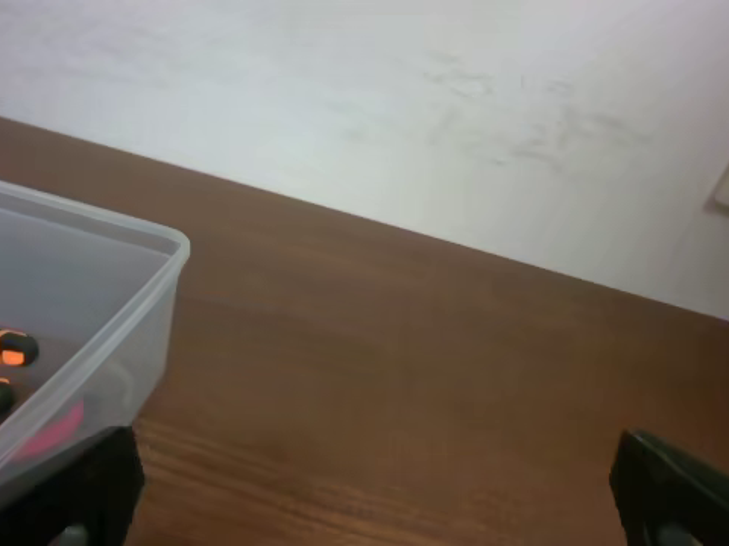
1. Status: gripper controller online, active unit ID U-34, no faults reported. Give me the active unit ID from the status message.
U-34
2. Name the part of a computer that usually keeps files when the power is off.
The storage drive (SSD or hard disk)
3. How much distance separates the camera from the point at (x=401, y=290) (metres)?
0.494
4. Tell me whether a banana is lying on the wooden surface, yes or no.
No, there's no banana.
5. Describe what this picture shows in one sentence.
A translucent plastic bin holding a few items, some black and orange, sits on a brown wooden surface in front of a scuffed white wall, with dark gripper fingers at the bottom corners.
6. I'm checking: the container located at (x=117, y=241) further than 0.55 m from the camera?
No
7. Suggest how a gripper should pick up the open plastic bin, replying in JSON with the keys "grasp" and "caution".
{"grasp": "pinch the rim of one side wall", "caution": "keep it level so the items inside don't slide or spill"}
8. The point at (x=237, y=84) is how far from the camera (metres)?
0.579
